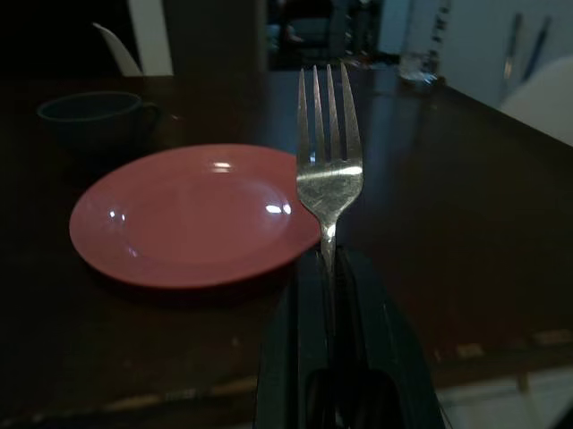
**Question:** what is distance of the point at (26,414) to the camera
In m, please. Use a full sentence.
**Answer:** Seen from the camera, the point at (26,414) lies at a depth of 0.167 m.

**Question:** Compute the depth of the fork at (329,170) in camera coordinates. In m, please. Use a full sentence.
**Answer:** The distance from the camera to the fork at (329,170) is 0.126 m.

**Question:** Say the depth of the point at (195,202). In m, please. Use a full sentence.
**Answer:** The point at (195,202) lies at roughly 0.317 m from the camera.

